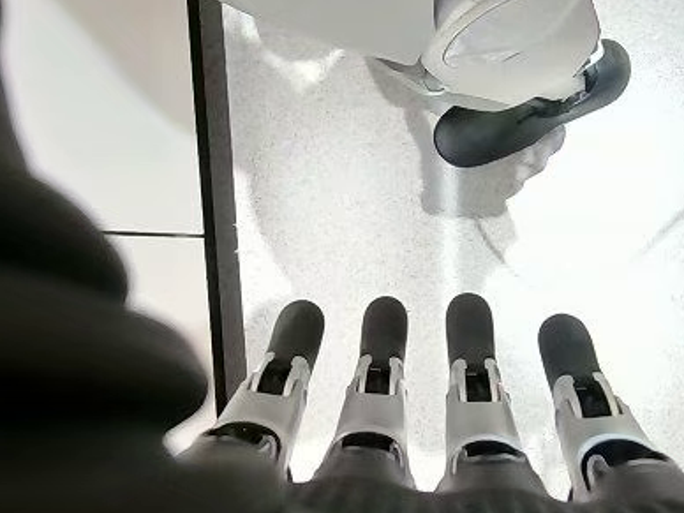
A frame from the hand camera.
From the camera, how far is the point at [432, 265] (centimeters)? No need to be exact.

56

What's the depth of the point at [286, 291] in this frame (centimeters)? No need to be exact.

61

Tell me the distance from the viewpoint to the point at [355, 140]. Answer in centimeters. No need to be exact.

59

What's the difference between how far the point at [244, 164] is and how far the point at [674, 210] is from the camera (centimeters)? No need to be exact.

15

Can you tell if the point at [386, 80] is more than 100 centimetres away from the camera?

No

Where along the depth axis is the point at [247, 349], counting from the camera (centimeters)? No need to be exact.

61

